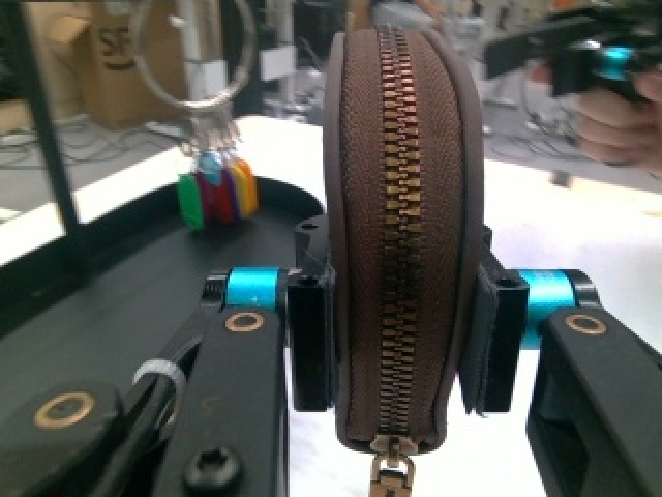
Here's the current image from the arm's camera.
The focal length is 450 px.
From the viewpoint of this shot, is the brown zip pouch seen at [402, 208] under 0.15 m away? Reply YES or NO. YES
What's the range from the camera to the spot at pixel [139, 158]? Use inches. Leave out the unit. 83.0
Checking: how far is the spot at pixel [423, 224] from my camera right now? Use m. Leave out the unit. 0.080
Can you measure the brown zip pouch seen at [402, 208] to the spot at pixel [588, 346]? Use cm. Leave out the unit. 3.6
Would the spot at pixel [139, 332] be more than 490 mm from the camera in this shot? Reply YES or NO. NO
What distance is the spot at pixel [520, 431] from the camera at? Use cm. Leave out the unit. 22.3
